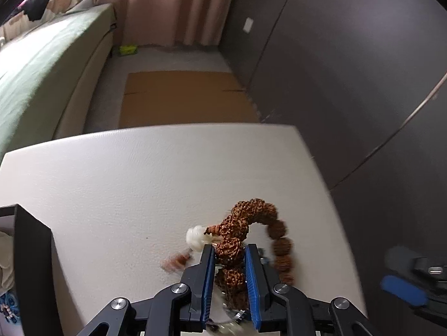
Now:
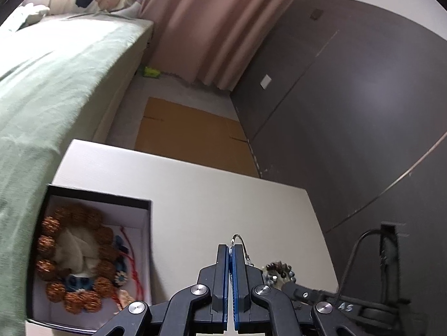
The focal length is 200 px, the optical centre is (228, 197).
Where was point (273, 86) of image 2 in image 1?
[256, 27]
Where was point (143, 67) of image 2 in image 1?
[118, 48]
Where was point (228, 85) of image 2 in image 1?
[212, 39]
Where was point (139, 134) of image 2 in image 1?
[121, 112]
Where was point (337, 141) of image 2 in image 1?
[338, 68]
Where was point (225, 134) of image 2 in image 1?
[217, 88]
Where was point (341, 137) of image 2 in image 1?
[342, 63]
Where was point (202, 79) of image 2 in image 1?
[182, 41]
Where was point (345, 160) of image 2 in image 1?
[352, 88]
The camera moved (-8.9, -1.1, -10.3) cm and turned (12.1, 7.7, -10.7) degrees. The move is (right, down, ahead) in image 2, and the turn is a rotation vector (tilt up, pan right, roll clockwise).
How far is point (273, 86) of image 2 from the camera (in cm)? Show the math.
Match in image 1: (256, 27)
Lens distortion: too large to triangulate
Estimated depth ≈ 106.0 cm
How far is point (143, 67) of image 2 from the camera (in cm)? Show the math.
Match in image 1: (118, 48)
Lens distortion: too large to triangulate
Estimated depth ≈ 118.1 cm
